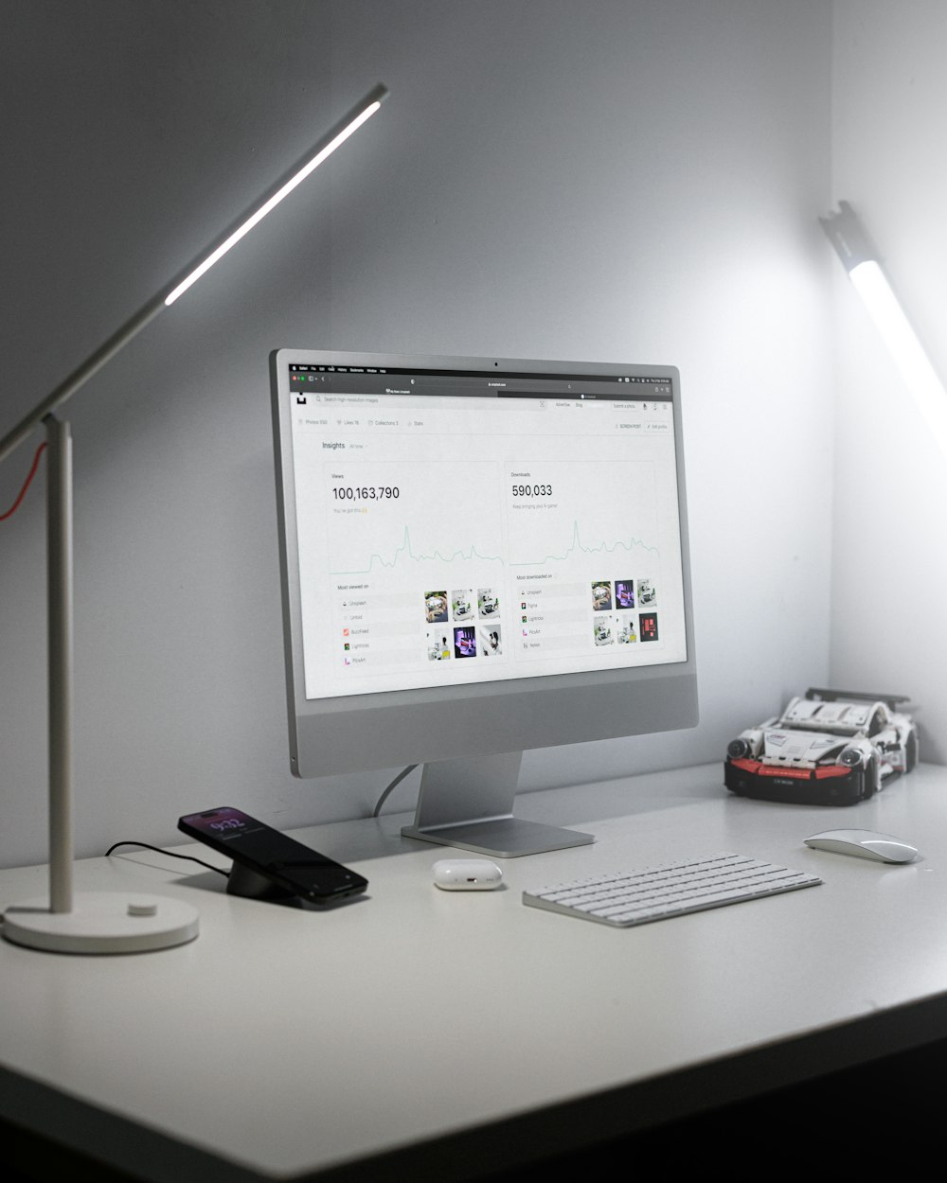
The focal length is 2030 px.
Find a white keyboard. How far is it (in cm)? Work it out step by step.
Position in the image: (668, 889)
Edge pixels: (526, 903), (817, 876)
Span in the image = √((817 - 526)² + (903 - 876)²) = 292 px
Actual span ≈ 23.8 cm
Distance from the camera = focal length × actual span / span in the image = 2030 × 23.8 / 292 = 165.5 cm
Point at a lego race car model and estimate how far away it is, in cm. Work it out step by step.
Position in the image: (823, 750)
Edge pixels: (723, 771), (915, 732)
Span in the image = √((915 - 723)² + (771 - 732)²) = 196 px
Actual span ≈ 19.9 cm
Distance from the camera = focal length × actual span / span in the image = 2030 × 19.9 / 196 = 206.1 cm
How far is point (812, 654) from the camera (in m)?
2.40
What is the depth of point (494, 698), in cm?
182.3
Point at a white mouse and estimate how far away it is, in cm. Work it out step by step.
Position in the image: (865, 845)
Edge pixels: (808, 838), (918, 852)
Span in the image = √((918 - 808)² + (852 - 838)²) = 111 px
Actual span ≈ 9.7 cm
Distance from the camera = focal length × actual span / span in the image = 2030 × 9.7 / 111 = 177.4 cm
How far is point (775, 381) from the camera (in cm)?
234.9
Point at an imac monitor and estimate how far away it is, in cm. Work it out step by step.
Position in the image: (479, 573)
Edge pixels: (469, 360), (491, 853)
Span in the image = √((491 - 469)² + (853 - 360)²) = 493 px
Actual span ≈ 44.5 cm
Distance from the camera = focal length × actual span / span in the image = 2030 × 44.5 / 493 = 183.2 cm
